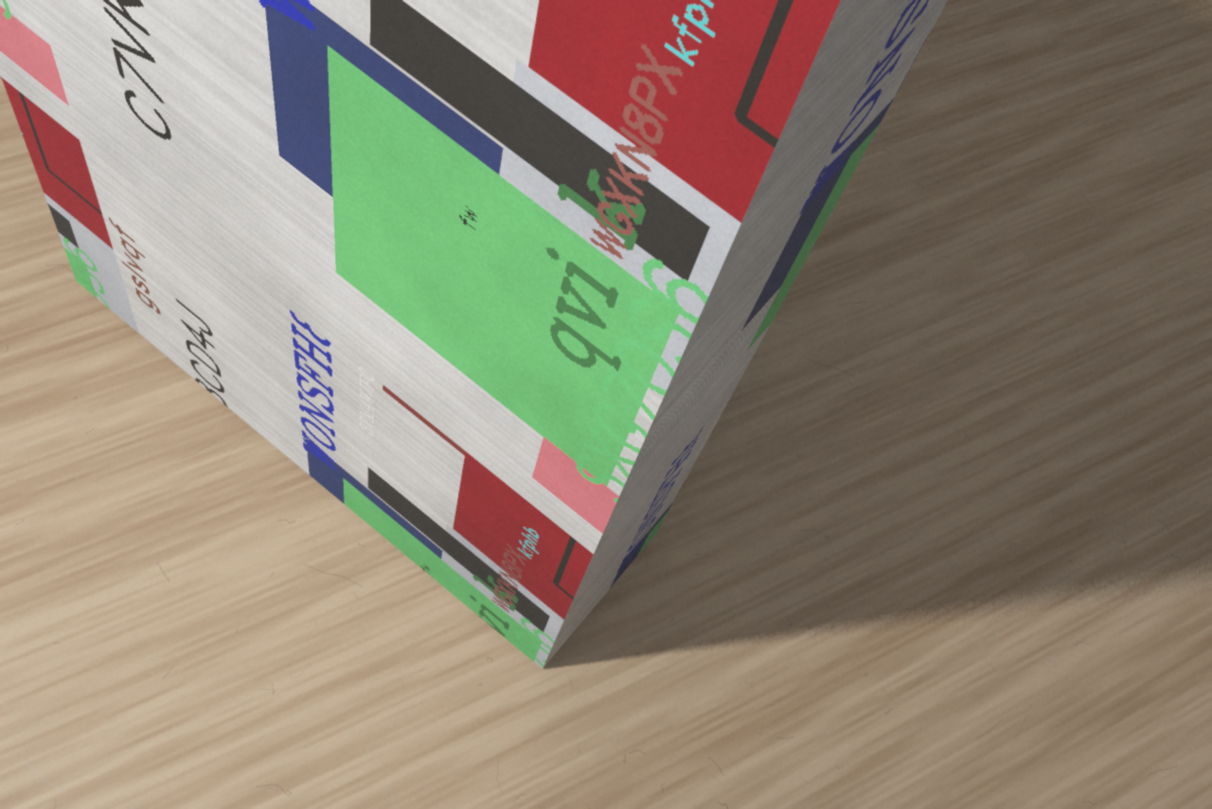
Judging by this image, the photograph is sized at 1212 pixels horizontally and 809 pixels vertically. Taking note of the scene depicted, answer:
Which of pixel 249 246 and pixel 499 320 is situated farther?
pixel 249 246

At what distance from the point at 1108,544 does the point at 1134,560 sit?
1.0cm

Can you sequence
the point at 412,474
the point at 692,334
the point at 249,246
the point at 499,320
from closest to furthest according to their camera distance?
the point at 692,334
the point at 499,320
the point at 249,246
the point at 412,474

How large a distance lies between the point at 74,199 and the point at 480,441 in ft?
0.49

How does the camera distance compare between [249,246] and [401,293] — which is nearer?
[401,293]

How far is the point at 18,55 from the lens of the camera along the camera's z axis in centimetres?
30.9

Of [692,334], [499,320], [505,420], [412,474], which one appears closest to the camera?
[692,334]

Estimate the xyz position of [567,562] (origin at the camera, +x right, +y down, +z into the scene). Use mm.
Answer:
(-9, 38, 308)

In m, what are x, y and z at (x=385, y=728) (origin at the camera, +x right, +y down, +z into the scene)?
(-0.063, 0.092, 0.365)

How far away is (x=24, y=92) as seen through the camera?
0.32 metres

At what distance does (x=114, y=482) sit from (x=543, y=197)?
23.2cm

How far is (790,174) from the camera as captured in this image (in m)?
0.19

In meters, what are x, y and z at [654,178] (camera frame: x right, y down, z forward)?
(0.007, -0.032, 0.184)

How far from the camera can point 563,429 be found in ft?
0.85

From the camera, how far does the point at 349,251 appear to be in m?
0.27

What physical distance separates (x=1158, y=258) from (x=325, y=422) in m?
0.33

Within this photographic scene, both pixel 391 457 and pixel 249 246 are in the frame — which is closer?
pixel 249 246

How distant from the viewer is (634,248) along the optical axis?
19.9cm

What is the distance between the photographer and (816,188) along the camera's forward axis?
0.22 metres

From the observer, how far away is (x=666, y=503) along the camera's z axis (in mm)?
365

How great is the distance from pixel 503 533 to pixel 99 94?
14.0cm

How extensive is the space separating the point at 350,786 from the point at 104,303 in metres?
0.17

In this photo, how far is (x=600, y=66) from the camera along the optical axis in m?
0.17
